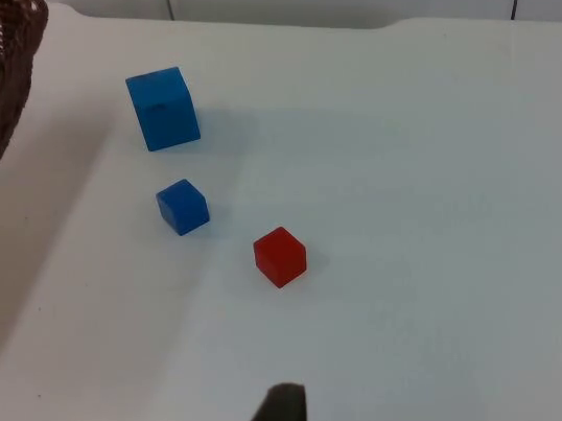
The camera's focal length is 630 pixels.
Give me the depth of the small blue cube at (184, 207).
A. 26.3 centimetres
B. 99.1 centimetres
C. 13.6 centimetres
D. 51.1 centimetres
D.
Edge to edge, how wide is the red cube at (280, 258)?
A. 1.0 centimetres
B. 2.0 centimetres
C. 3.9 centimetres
C.
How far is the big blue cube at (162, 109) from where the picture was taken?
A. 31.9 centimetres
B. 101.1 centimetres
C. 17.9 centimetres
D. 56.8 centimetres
D.
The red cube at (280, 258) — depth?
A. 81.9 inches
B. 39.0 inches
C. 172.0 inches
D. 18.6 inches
D.
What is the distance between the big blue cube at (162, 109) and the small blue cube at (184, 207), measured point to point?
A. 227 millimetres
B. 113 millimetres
B.
